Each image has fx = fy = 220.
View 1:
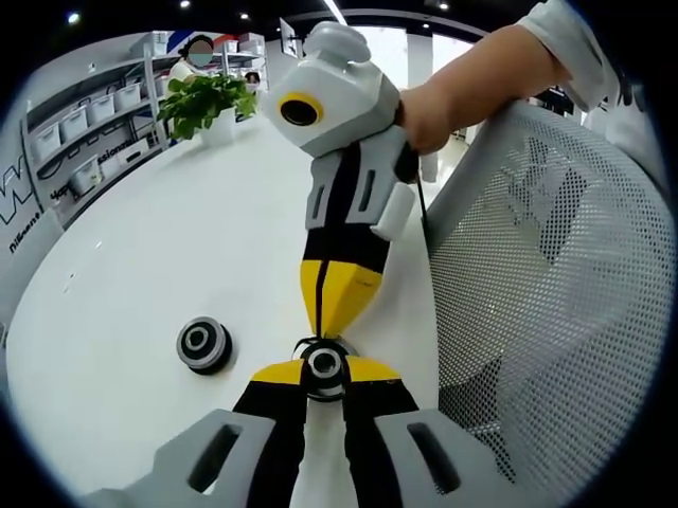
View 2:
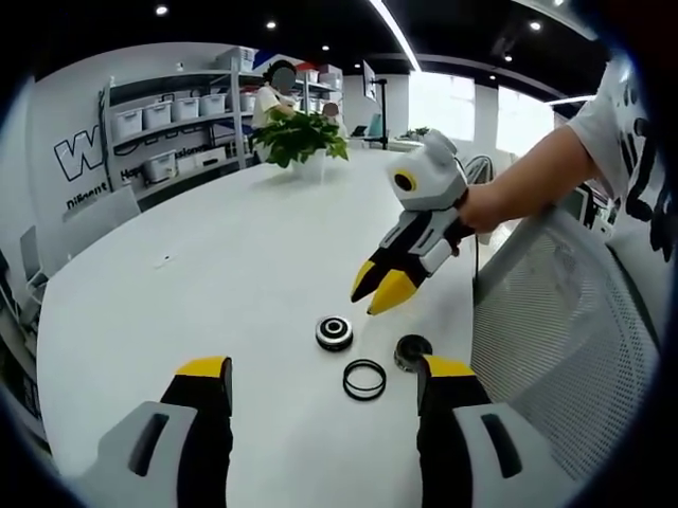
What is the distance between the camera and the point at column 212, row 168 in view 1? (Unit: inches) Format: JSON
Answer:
{"result_in": 17.5}
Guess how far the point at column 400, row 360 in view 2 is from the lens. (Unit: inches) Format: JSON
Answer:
{"result_in": 8.4}
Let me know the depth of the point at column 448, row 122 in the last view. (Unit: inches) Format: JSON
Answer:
{"result_in": 155.6}
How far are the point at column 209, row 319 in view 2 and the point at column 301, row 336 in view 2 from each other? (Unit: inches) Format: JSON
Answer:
{"result_in": 5.5}
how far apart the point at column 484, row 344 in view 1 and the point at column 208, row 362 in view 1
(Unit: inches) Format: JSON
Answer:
{"result_in": 7.9}
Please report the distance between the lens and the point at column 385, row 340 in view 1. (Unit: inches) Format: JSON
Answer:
{"result_in": 6.0}
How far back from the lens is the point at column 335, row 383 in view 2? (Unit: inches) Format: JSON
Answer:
{"result_in": 8.1}
